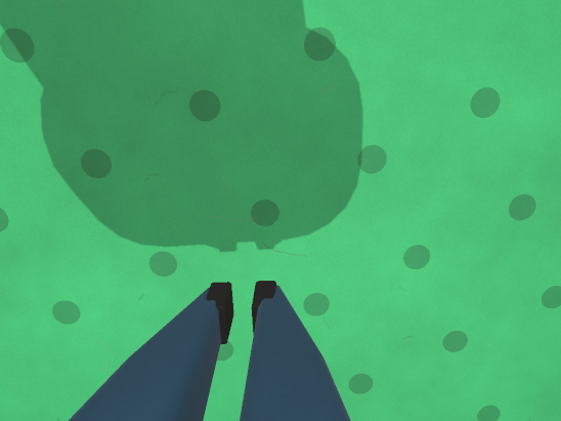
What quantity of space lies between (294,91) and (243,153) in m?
0.032

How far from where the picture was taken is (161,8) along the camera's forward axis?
153mm

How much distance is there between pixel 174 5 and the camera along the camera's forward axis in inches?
6.02

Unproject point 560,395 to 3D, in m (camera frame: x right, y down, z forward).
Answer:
(0.142, 0.094, 0.214)

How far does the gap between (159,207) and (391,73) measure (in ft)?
0.353

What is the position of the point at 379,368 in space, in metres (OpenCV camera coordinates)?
(0.048, 0.076, 0.206)

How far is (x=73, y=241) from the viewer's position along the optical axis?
18.1cm

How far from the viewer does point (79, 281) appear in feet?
0.613

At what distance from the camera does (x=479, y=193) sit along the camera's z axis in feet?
0.586

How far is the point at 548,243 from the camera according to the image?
0.613 feet

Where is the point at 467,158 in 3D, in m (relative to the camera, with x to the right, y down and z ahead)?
(0.077, -0.022, 0.174)

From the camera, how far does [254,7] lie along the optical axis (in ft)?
0.504

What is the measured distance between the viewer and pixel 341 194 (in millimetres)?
177

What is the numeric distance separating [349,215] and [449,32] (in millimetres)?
81

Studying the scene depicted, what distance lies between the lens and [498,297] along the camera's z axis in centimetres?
19.5
